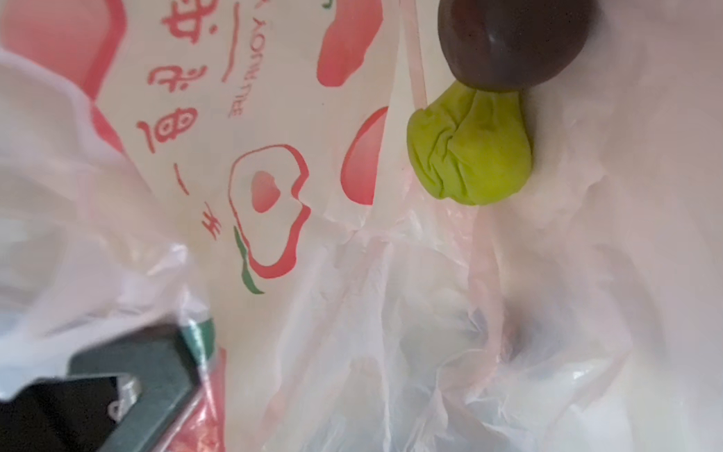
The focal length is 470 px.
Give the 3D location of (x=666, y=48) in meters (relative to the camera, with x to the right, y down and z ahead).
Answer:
(0.108, -0.058, 0.159)

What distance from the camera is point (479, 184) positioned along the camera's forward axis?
0.24 meters

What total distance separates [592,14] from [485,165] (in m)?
0.07

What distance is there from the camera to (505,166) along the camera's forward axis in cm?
23.6

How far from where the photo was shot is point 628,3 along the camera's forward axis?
6.80 inches

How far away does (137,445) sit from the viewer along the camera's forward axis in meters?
0.13

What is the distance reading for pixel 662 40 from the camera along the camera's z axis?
6.32 inches

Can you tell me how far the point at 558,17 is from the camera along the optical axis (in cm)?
17.2

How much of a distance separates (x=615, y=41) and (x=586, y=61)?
0.02 metres

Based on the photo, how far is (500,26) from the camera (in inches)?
7.00

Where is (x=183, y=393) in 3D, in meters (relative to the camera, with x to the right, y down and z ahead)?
(-0.048, 0.043, 0.129)

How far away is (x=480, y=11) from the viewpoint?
0.595 ft

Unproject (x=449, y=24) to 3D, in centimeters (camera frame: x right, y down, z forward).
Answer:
(3.8, -7.8, 20.0)

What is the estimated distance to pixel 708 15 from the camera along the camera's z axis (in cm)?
14.3
